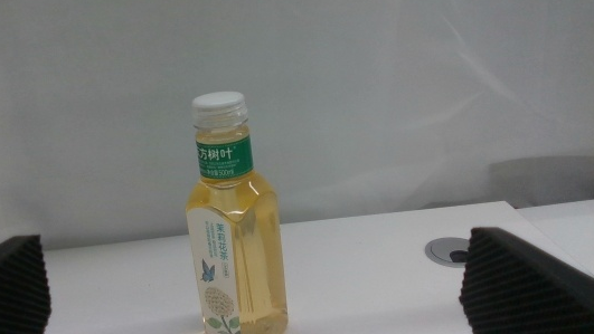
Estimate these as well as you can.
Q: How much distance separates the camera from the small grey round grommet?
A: 50.8 centimeters.
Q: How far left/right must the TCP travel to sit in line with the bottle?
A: Left by 1.0 centimeters.
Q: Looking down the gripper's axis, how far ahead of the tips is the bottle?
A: 21.6 centimeters.
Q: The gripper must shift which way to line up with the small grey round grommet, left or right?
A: Right.
